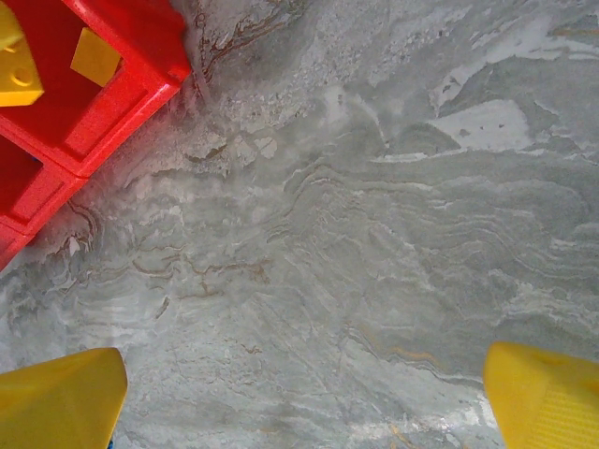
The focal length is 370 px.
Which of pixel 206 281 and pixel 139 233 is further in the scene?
pixel 139 233

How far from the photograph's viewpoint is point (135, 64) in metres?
0.20

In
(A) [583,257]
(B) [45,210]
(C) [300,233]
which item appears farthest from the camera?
(B) [45,210]

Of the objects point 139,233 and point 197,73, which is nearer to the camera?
point 197,73

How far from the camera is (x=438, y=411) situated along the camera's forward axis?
0.15 meters

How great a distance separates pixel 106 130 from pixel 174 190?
0.06 m

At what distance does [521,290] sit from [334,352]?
3.58 inches

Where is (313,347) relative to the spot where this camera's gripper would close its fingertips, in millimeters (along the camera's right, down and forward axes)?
(5, 29, 99)

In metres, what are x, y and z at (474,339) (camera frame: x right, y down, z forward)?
(0.070, 0.046, 0.146)

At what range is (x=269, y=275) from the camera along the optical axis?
0.21m

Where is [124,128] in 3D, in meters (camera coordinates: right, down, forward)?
(-0.113, -0.062, 0.232)

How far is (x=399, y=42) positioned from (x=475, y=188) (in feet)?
0.24

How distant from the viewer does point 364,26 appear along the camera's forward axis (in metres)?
0.17

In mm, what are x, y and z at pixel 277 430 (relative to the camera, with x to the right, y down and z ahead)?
(-13, 118, 209)

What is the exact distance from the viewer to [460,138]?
5.75 inches

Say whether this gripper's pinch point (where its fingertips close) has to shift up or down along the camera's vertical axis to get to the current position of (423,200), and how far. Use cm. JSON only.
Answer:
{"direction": "up", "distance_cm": 4.6}

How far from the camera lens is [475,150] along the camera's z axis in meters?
0.14

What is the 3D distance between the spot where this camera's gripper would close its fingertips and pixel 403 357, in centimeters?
8.7

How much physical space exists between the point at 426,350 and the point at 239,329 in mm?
114

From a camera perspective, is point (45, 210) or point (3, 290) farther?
point (3, 290)

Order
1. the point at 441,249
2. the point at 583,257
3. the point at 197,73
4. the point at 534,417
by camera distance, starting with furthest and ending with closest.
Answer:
the point at 197,73 → the point at 441,249 → the point at 583,257 → the point at 534,417

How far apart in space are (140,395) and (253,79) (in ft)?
0.84

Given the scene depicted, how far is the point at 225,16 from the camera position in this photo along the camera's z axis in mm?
220

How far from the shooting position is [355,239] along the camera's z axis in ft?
0.57

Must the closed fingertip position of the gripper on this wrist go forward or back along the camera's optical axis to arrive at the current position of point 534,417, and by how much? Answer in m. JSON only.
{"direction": "back", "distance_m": 0.018}

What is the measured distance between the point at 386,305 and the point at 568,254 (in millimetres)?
73

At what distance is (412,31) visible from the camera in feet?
0.51
